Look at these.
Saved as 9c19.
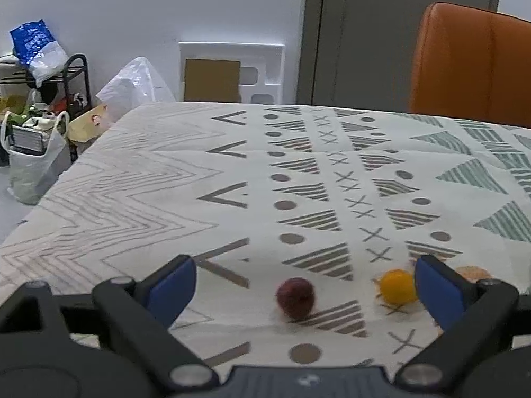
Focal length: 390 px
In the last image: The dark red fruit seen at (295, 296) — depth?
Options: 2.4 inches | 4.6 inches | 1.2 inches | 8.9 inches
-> 8.9 inches
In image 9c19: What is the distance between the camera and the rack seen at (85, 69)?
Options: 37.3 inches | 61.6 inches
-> 61.6 inches
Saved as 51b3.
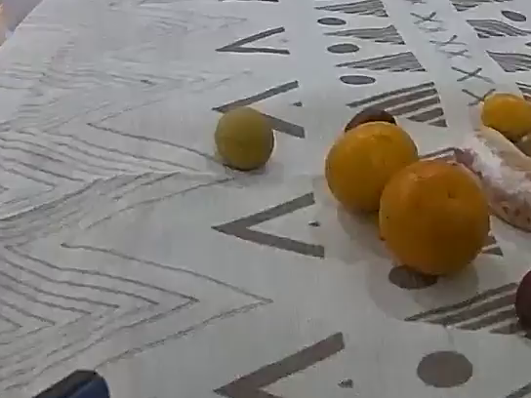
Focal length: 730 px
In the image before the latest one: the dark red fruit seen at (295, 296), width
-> 0.9 inches
